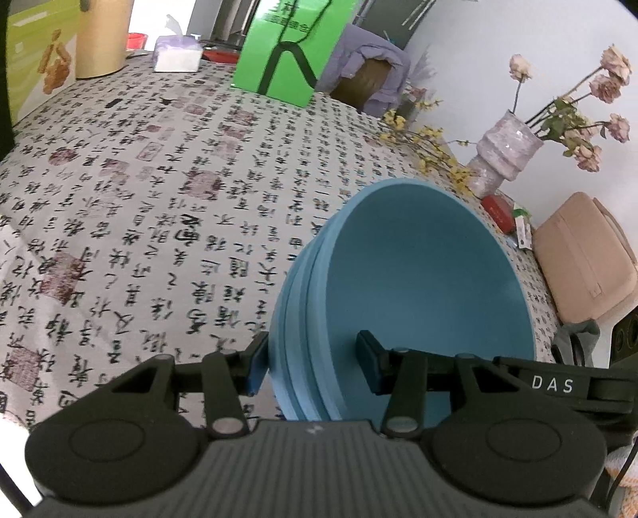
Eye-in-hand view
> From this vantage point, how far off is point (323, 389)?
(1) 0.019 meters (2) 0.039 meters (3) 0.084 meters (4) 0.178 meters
3
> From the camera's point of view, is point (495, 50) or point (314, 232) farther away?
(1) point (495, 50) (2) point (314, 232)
1
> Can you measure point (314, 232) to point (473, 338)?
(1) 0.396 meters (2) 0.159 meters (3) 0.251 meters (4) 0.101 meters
3
